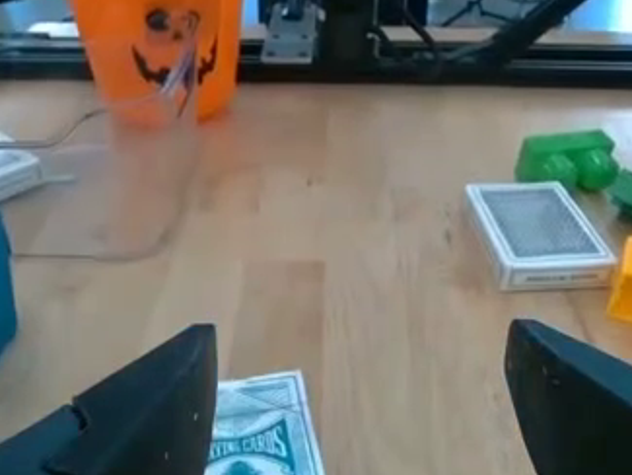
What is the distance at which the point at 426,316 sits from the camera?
0.349m

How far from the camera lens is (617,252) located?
398mm

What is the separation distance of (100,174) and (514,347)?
418 millimetres

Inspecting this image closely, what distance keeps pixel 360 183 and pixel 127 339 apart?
0.687ft

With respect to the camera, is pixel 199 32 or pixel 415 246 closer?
pixel 415 246

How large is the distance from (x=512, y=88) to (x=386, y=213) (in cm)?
26.1

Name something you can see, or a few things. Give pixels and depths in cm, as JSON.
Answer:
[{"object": "picture card", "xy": [253, 472], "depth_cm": 24.7}]

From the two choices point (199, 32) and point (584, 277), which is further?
point (199, 32)

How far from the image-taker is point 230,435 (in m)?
0.261

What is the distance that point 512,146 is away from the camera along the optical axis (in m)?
0.513

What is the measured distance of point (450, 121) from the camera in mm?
549

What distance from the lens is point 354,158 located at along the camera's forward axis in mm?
495

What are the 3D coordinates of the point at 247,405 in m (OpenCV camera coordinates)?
(-0.030, 0.073, 0.274)

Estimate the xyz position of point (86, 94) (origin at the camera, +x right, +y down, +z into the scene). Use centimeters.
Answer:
(-21.9, -13.6, 59.1)

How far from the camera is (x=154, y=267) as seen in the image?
38.2 centimetres

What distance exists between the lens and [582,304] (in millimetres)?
358

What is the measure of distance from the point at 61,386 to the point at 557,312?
0.265 meters

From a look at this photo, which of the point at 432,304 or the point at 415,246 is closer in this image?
the point at 432,304
